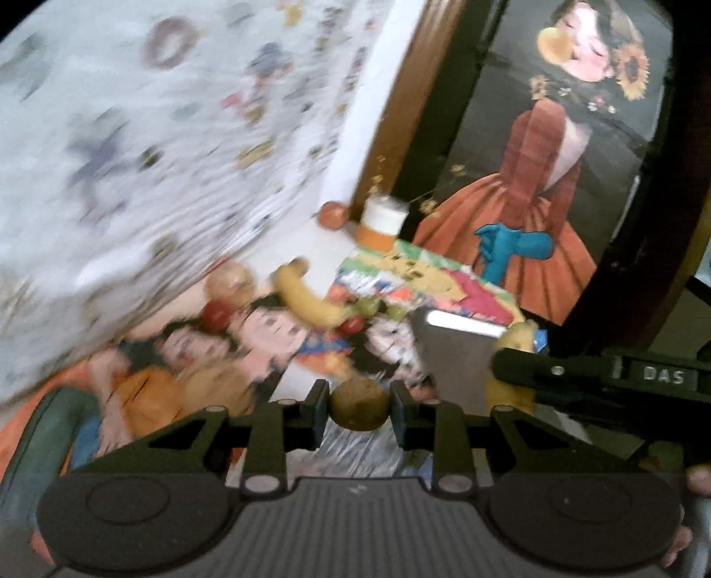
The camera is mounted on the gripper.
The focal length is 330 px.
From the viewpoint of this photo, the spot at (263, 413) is 9 centimetres away.
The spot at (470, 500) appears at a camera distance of 5 centimetres.
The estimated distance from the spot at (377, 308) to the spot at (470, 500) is 37 centimetres.
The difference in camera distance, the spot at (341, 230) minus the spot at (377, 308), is 27 centimetres.
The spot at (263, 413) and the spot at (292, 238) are 50 centimetres apart.
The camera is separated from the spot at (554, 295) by 93 centimetres.
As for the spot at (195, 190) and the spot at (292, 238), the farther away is the spot at (292, 238).
